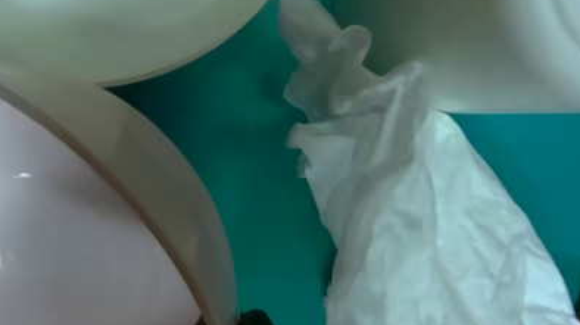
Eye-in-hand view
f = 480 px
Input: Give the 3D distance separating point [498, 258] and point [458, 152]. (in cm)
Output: Approximately 3.4 cm
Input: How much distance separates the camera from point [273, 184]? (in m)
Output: Approximately 0.173 m
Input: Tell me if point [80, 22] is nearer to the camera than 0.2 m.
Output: Yes
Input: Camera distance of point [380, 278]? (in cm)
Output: Approximately 12.3 cm
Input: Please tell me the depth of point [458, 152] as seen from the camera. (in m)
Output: Approximately 0.148 m
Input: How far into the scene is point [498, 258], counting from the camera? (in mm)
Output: Approximately 149 mm
